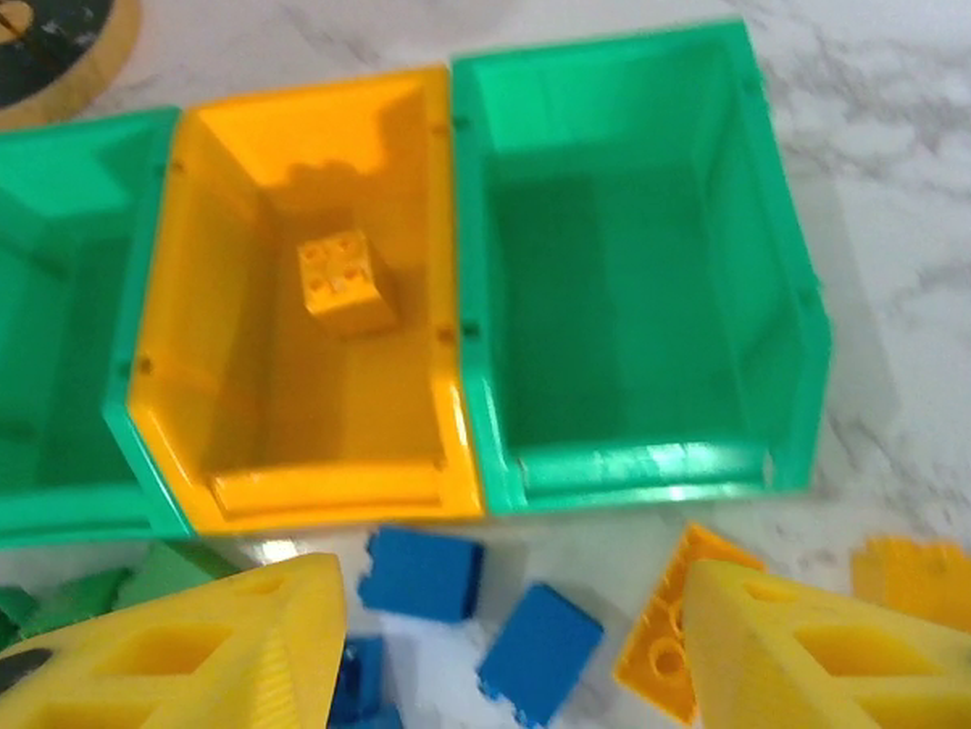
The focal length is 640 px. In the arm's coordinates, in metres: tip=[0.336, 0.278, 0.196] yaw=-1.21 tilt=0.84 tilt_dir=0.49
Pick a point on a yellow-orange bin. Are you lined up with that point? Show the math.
Yellow-orange bin: at (302, 407)
Going straight down, the gripper lands at: (576, 607)
Gap right in the picture ≈ -0.127 m
Gap up in the picture ≈ 0.088 m
Picture right, in the arm's axes = (cos(yaw), sin(yaw)) = (cos(-1.21), sin(-1.21)) = (0.353, -0.936)
Picture up, in the arm's axes = (-sin(yaw), cos(yaw)) = (0.936, 0.353)
Move = gap right × picture right + gap up × picture up = -0.127 × (0.353, -0.936) + 0.088 × (0.936, 0.353) = (0.038, 0.150) m
Goal = tip + move = (0.336, 0.278) + (0.038, 0.150) = (0.374, 0.428) m
Distance to move = √(0.038² + 0.150²) = 0.155 m
Lined up (within 0.02 m)? 0.155 ≥ 0.02, so no
